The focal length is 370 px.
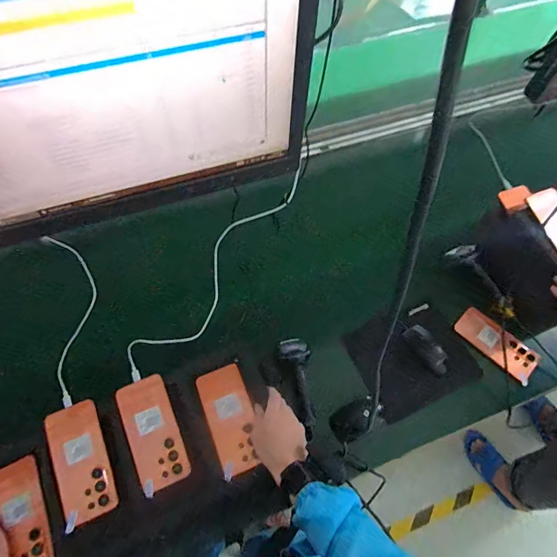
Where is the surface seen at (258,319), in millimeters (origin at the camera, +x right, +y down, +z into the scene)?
(-37, 78, 703)

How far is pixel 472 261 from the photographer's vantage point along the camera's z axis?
32.34 inches

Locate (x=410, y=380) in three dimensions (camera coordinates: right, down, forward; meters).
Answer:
(0.268, 0.208, 0.749)

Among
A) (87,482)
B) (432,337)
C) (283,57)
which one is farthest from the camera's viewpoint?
(432,337)

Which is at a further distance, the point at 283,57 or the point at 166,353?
the point at 166,353

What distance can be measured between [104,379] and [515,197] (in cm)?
89.3

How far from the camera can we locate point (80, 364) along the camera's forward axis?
0.600 m

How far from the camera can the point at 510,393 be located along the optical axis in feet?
2.430

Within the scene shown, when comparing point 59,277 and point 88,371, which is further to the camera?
point 59,277

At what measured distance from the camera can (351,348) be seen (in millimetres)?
755

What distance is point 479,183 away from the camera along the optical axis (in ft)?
2.832

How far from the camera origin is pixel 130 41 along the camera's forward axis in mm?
321

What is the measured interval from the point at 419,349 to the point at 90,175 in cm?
68.3

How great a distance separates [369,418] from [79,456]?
0.504 metres

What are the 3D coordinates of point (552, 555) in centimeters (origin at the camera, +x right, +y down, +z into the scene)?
(99.9, 100.7, 134.3)

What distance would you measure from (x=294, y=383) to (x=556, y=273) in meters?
0.553

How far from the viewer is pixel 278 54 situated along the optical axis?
1.061 feet

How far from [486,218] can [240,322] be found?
1.999 feet

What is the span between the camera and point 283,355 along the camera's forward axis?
0.713 meters

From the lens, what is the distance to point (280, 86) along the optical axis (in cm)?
35.3

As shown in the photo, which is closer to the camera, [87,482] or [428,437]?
[87,482]

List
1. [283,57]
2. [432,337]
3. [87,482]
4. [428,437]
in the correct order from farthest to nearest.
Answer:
[432,337], [428,437], [87,482], [283,57]

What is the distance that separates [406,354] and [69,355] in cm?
63.4
